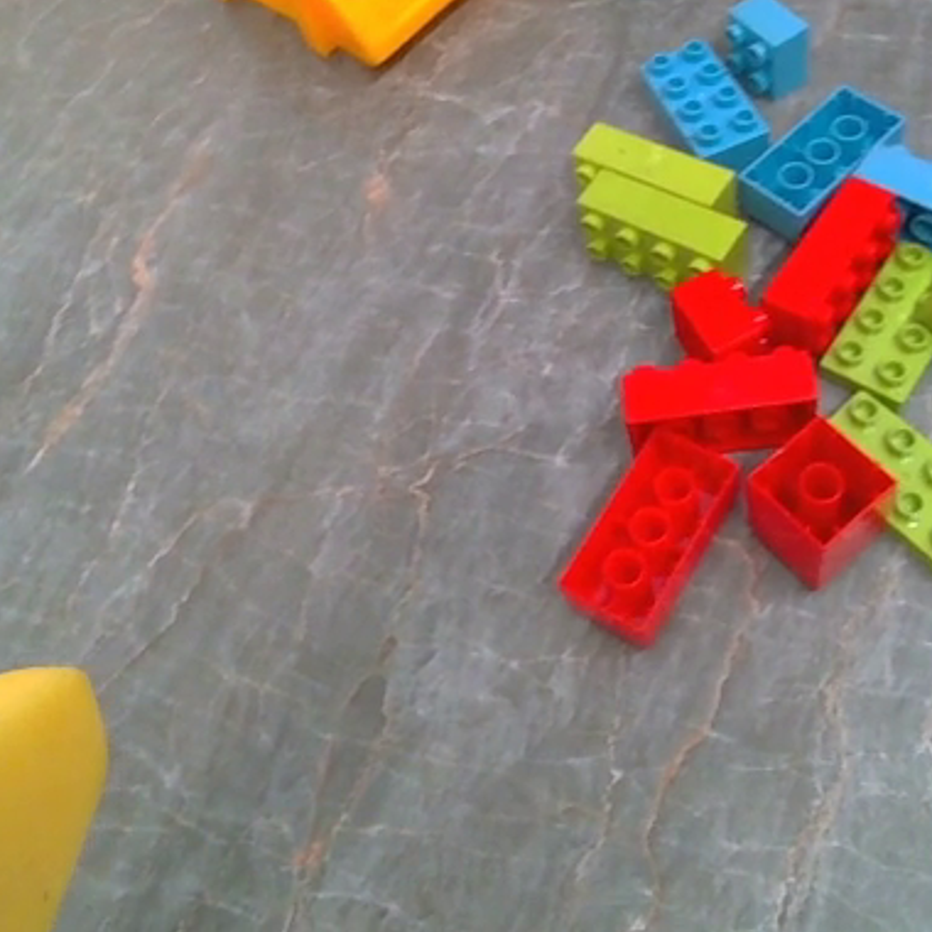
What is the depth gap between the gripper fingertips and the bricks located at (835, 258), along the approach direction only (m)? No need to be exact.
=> About 0.25 metres along the axis.
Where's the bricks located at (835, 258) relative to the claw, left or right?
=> Right, I think.
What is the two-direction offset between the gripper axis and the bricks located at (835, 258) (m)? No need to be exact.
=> It's 0.09 metres right and 0.04 metres down in the gripper's frame.
